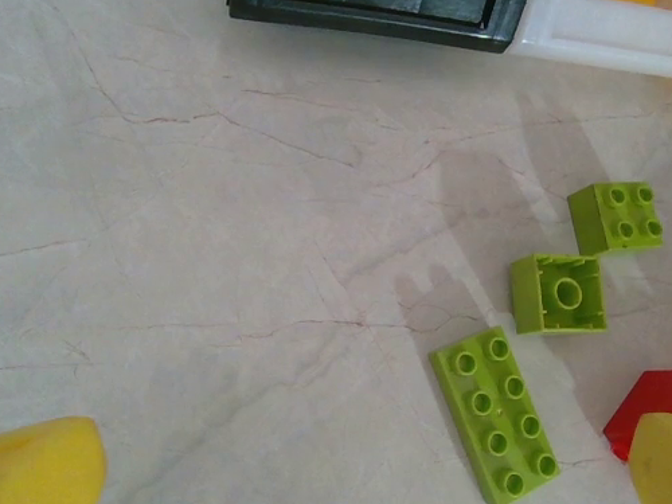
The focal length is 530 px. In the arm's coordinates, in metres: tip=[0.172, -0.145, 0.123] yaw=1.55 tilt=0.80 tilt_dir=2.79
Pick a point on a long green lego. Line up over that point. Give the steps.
Long green lego: at (496, 415)
Spot straight below the gripper: (269, 424)
Offset right in the picture ≈ 0.086 m
Offset up in the picture ≈ 0.002 m
Picture right, in the arm's axes = (cos(yaw), sin(yaw)) = (cos(1.55), sin(1.55)) = (0.021, 1.000)
Picture up, in the arm's axes = (-sin(yaw), cos(yaw)) = (-1.000, 0.021)
Move = offset right × picture right + offset up × picture up = 0.086 × (0.021, 1.000) + 0.002 × (-1.000, 0.021) = (0.000, 0.086) m
Goal = tip + move = (0.172, -0.145) + (0.000, 0.086) = (0.172, -0.059) m
Distance to move = √(0.000² + 0.086²) = 0.086 m
Lined up already (within 0.02 m)? 0.086 ≥ 0.02, so no
